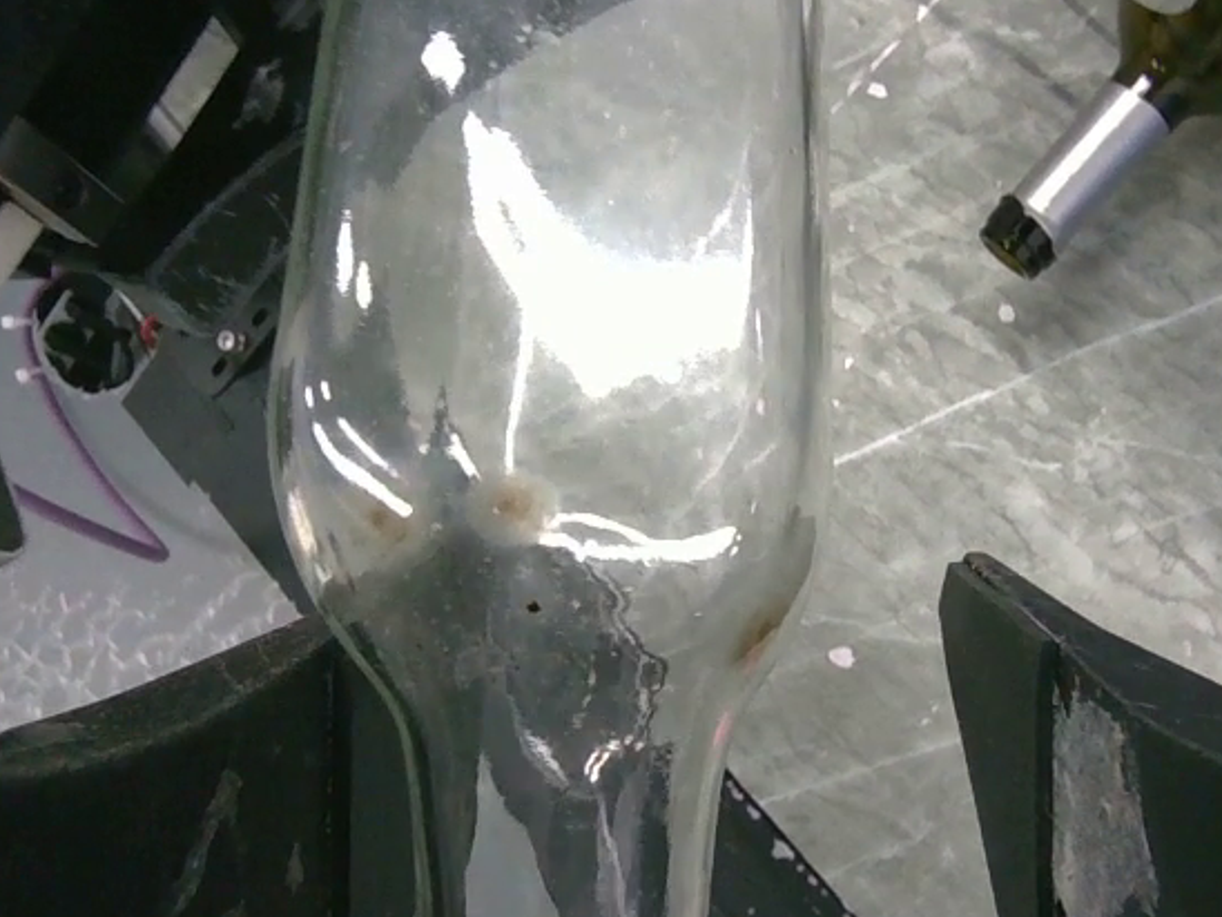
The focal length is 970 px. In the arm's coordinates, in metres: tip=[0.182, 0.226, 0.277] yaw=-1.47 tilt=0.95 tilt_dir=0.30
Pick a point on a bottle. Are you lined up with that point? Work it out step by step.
Bottle: at (1216, 59)
Spot straight below the gripper: (912, 522)
Error right in the picture ≈ 0.111 m
Error up in the picture ≈ 0.160 m
Picture right, in the arm's axes = (cos(yaw), sin(yaw)) = (cos(-1.47), sin(-1.47)) = (0.101, -0.995)
Picture up, in the arm's axes = (-sin(yaw), cos(yaw)) = (0.995, 0.101)
Move = error right × picture right + error up × picture up = 0.111 × (0.101, -0.995) + 0.160 × (0.995, 0.101) = (0.170, -0.094) m
New position = tip + move = (0.182, 0.226) + (0.170, -0.094) = (0.352, 0.132) m
Length of the move = √(0.170² + (-0.094)²) = 0.194 m
Lined up (within 0.02 m)? 0.194 ≥ 0.02, so no
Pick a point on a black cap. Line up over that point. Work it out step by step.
Black cap: at (1020, 239)
Spot straight below the gripper: (912, 522)
Error right in the picture ≈ 0.046 m
Error up in the picture ≈ 0.103 m
Picture right, in the arm's axes = (cos(yaw), sin(yaw)) = (cos(-1.47), sin(-1.47)) = (0.101, -0.995)
Picture up, in the arm's axes = (-sin(yaw), cos(yaw)) = (0.995, 0.101)
Move = error right × picture right + error up × picture up = 0.046 × (0.101, -0.995) + 0.103 × (0.995, 0.101) = (0.107, -0.035) m
New position = tip + move = (0.182, 0.226) + (0.107, -0.035) = (0.289, 0.191) m
Length of the move = √(0.107² + (-0.035)²) = 0.113 m
Lined up before moving (within 0.02 m)? 0.113 ≥ 0.02, so no
